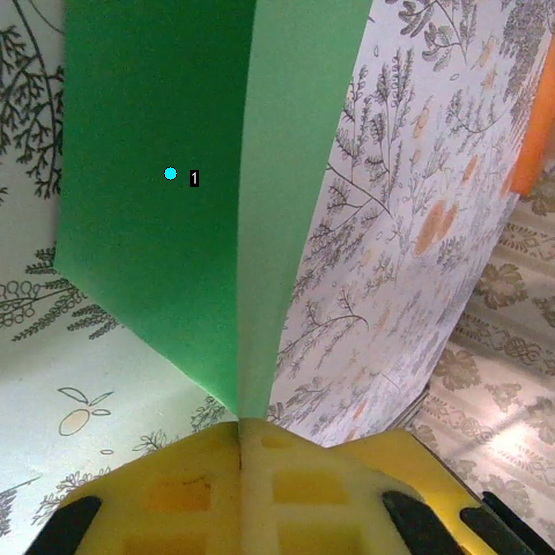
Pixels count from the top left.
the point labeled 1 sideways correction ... left 12 millimetres
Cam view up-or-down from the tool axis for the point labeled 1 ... up
